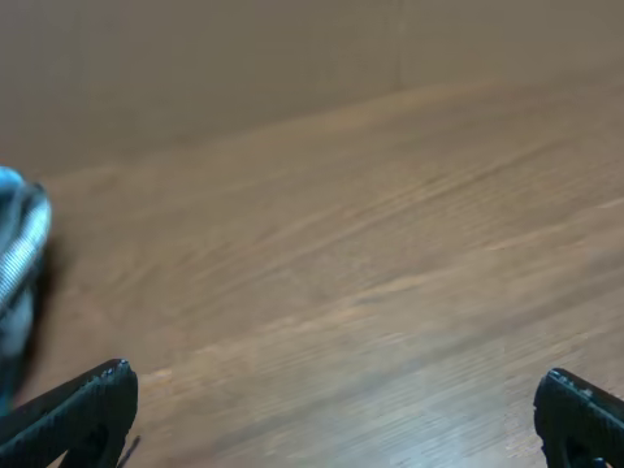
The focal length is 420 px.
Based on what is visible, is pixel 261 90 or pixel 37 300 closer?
pixel 37 300

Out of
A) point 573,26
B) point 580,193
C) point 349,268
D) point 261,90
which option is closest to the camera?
point 349,268

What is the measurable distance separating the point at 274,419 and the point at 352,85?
50.4cm

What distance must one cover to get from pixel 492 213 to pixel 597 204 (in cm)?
10.0

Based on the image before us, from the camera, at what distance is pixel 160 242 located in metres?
0.424

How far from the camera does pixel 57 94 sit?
515 millimetres

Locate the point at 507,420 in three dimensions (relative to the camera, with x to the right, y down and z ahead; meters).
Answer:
(0.115, 0.110, 0.240)

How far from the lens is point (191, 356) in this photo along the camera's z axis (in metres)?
0.310

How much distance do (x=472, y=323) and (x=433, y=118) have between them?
1.159 ft

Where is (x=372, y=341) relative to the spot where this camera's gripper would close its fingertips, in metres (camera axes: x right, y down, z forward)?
(0.038, 0.042, 0.203)

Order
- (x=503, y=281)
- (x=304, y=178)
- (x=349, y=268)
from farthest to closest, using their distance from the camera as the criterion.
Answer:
(x=304, y=178)
(x=349, y=268)
(x=503, y=281)

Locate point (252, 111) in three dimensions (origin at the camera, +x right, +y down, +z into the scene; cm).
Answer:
(-8.2, -17.3, 60.2)

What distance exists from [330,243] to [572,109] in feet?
1.322

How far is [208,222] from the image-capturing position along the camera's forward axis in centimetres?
44.1

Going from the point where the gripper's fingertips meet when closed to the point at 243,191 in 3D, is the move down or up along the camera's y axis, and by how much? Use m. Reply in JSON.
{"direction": "up", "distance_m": 0.081}

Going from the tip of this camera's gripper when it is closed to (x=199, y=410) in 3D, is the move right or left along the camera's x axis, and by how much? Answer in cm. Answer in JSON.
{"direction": "left", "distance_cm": 7.7}

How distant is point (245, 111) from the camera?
0.599 metres

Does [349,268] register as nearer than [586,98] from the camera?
Yes

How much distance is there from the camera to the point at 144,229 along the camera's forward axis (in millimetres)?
444

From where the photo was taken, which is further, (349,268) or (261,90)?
(261,90)

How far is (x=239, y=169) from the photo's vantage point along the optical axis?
0.521 m

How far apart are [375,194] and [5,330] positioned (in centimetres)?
32.7

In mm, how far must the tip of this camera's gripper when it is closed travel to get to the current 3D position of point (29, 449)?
56

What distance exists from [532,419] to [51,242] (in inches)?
18.10

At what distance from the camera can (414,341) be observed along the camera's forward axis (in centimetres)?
29.3

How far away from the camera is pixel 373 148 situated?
522 mm

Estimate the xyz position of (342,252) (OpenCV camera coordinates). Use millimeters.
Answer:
(28, 17, 377)
